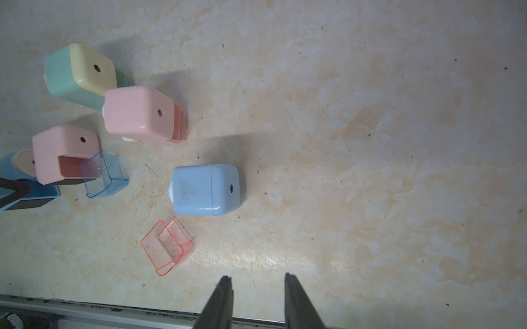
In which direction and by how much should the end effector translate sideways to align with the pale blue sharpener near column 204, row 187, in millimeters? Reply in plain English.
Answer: Measured sideways from the fingers, the position of the pale blue sharpener near column 204, row 187 is 61 mm to the left.
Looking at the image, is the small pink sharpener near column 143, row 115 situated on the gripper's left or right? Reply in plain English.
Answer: To line up with the small pink sharpener near column 143, row 115, the gripper must shift left.
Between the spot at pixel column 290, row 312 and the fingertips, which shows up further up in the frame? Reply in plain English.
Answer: The fingertips are further up in the frame.
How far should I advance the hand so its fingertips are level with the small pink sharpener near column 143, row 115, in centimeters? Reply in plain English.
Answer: The small pink sharpener near column 143, row 115 lies ahead of the gripper tips, along the gripper axis, by 15.7 cm.
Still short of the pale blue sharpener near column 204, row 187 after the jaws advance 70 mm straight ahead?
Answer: yes
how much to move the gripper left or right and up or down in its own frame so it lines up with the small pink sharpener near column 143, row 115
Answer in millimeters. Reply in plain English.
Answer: The sideways and vertical offset from the gripper's axis to the small pink sharpener near column 143, row 115 is 137 mm to the left and 50 mm up.
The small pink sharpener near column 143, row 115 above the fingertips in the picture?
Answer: Yes.
